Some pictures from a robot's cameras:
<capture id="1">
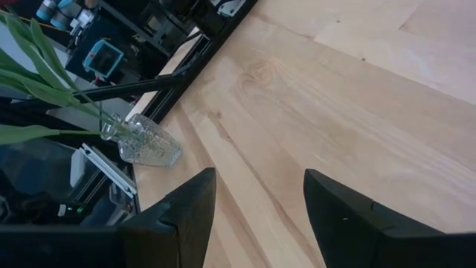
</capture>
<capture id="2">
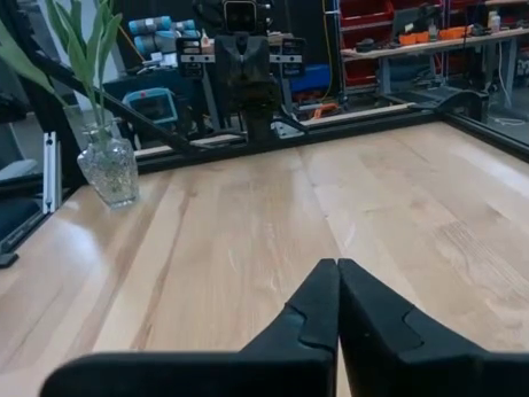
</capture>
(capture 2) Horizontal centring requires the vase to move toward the right.
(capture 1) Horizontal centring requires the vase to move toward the right.
